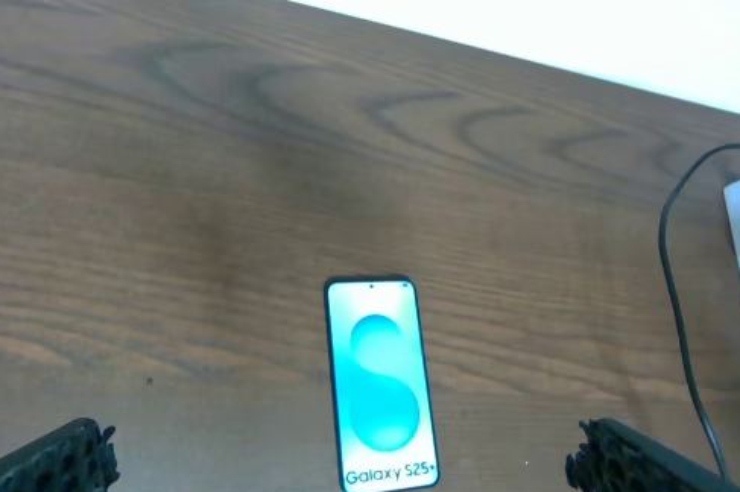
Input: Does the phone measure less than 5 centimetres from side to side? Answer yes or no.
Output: No.
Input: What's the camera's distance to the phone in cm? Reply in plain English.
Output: Its depth is about 37.4 centimetres.
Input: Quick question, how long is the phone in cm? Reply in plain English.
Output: Approximately 15.7 centimetres.
